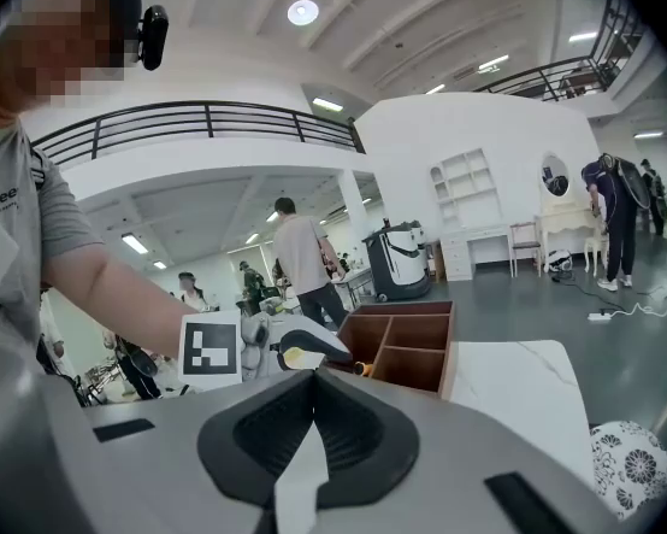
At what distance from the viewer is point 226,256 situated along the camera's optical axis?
218.99 inches

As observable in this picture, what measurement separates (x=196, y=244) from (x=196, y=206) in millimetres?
2249

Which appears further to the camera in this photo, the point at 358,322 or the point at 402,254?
the point at 402,254

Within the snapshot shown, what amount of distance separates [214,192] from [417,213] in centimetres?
356.2

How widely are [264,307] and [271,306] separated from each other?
0.74 inches

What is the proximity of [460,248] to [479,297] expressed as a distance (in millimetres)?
844

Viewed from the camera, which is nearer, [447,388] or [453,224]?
[447,388]

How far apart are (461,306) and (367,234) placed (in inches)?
75.27

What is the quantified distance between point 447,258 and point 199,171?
356.4 cm

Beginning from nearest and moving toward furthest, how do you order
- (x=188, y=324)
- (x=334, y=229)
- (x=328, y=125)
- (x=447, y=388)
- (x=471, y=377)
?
(x=188, y=324) < (x=447, y=388) < (x=471, y=377) < (x=328, y=125) < (x=334, y=229)

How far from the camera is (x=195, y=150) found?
1591 millimetres

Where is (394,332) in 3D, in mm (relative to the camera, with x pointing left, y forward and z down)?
(-99, 277, 103)

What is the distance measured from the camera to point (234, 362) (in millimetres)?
144

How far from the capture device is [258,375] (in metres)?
0.165

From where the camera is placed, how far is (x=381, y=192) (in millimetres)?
3643

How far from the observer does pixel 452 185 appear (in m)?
2.616

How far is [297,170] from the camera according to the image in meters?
2.657

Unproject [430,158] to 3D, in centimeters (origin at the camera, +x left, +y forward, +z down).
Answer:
(-166.8, 273.1, -185.5)

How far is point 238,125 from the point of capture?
2132 millimetres

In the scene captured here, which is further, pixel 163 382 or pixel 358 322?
pixel 163 382

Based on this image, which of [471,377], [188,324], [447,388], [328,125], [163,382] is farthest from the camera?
[328,125]

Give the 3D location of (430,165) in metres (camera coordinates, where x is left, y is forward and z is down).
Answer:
(-1.664, 2.761, -1.730)

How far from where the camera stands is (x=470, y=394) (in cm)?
19.2
